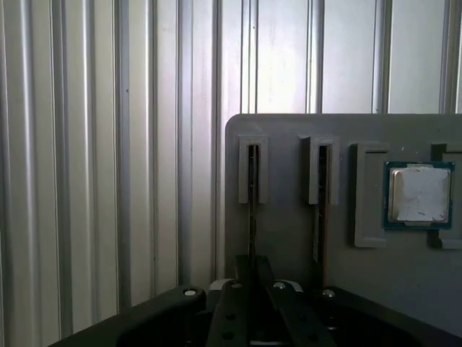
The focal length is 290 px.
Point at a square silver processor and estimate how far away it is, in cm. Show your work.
Location: (419, 196)
Edge pixels: (418, 224), (421, 165)
Apparent size = √((421 − 418)² + (224 − 165)²) = 59 px
Real size ≈ 3.3 cm
Distance = focal length × real size ÷ apparent size = 290 × 3.3 ÷ 59 = 16.2 cm
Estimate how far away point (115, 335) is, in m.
0.077
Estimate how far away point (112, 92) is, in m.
0.176
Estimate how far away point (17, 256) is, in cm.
18.6
